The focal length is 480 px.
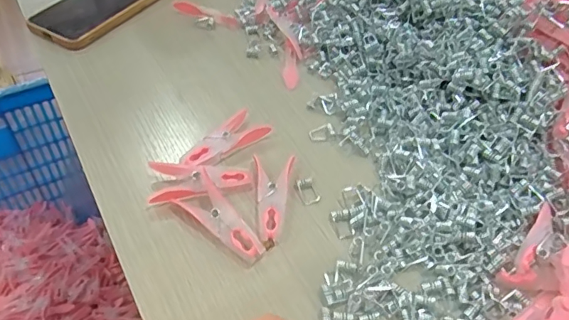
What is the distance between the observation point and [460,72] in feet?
1.35

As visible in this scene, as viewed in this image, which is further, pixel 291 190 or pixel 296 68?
pixel 296 68

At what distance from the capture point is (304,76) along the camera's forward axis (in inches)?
18.74

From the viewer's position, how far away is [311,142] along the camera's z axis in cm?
42.1

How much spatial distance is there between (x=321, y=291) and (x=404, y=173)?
0.405ft

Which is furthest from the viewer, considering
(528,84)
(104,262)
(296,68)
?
(104,262)

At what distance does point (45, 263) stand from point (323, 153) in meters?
0.72

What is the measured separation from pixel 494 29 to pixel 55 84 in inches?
16.14

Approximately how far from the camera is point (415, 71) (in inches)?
17.43

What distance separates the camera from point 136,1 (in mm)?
536

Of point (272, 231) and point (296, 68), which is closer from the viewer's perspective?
point (272, 231)

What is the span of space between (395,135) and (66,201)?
96.9 cm

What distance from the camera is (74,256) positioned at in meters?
0.94

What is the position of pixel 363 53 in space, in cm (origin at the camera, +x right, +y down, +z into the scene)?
(7.7, -10.4, 47.3)

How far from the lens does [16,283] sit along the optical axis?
2.885 ft

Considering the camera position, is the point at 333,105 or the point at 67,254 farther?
the point at 67,254

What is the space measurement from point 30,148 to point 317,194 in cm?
88.1

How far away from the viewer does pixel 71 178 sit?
3.724 ft

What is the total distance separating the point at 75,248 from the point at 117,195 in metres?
0.67

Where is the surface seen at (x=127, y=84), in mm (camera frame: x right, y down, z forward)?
(-158, -76, 486)

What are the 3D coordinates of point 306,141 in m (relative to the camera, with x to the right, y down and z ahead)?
(0.019, -0.016, 0.422)

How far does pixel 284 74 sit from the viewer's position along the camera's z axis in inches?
18.70

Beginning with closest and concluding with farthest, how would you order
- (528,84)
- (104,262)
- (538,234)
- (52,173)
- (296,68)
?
1. (538,234)
2. (528,84)
3. (296,68)
4. (104,262)
5. (52,173)
